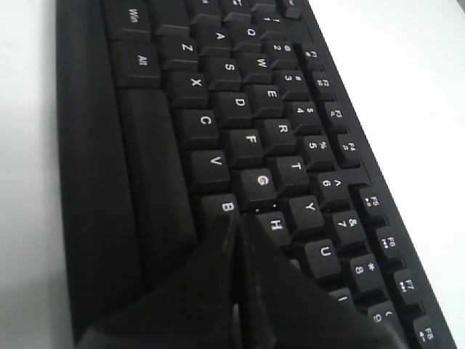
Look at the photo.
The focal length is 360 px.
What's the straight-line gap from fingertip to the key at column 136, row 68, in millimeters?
85 millimeters.
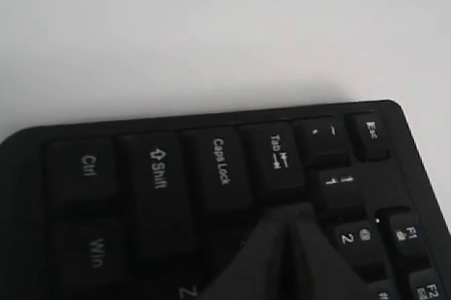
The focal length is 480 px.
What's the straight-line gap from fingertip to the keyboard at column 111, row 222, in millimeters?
50 millimeters.
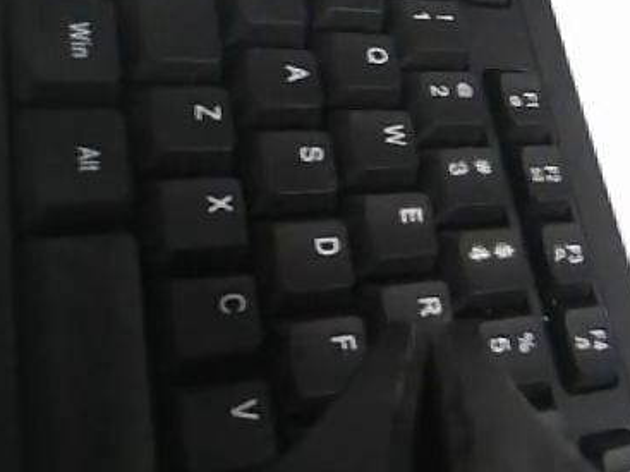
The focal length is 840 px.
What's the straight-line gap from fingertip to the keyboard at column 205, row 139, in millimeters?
70 millimeters.
